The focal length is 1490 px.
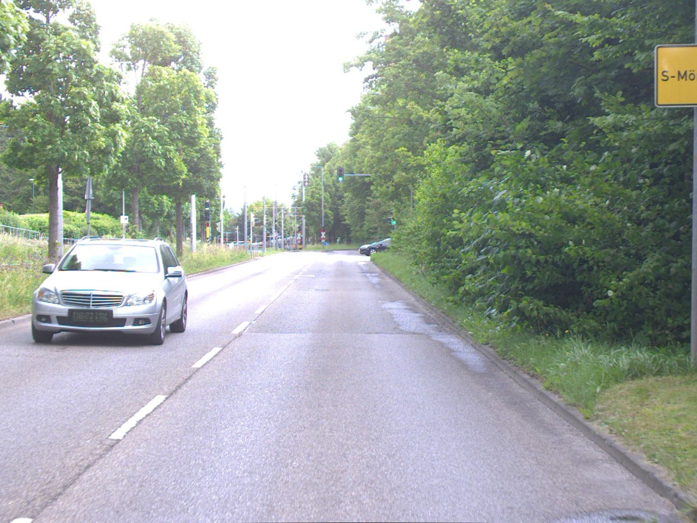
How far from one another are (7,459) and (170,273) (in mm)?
11645

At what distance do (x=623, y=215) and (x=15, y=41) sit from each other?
31.0 feet

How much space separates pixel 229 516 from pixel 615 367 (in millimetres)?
6434

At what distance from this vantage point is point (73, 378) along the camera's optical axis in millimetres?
15576

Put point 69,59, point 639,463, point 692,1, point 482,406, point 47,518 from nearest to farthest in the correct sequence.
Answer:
point 47,518, point 639,463, point 482,406, point 692,1, point 69,59

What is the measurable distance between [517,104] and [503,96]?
3559 millimetres

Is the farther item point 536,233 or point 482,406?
point 536,233

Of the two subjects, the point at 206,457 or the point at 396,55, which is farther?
the point at 396,55

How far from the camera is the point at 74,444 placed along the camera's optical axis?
35.2 ft

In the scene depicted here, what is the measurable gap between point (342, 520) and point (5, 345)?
1244 cm

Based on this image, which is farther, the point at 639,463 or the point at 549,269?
the point at 549,269

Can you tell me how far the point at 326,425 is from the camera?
1201 centimetres

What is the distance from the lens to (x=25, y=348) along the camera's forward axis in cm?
1902

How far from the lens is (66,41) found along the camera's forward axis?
34.2 m

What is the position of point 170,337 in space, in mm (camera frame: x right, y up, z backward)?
(-2493, -1068, -20963)

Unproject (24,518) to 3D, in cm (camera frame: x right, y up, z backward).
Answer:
(-174, -137, -804)

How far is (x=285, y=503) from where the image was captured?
8.51 m

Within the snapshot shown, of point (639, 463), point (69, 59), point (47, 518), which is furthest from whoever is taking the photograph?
point (69, 59)

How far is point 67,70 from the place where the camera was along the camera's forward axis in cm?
3375

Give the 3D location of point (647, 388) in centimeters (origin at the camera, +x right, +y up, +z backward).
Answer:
(264, -112, -1321)

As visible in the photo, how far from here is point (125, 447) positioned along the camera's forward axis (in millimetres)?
10703

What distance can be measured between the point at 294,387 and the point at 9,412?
348 cm

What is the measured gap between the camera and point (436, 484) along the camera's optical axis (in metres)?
9.14
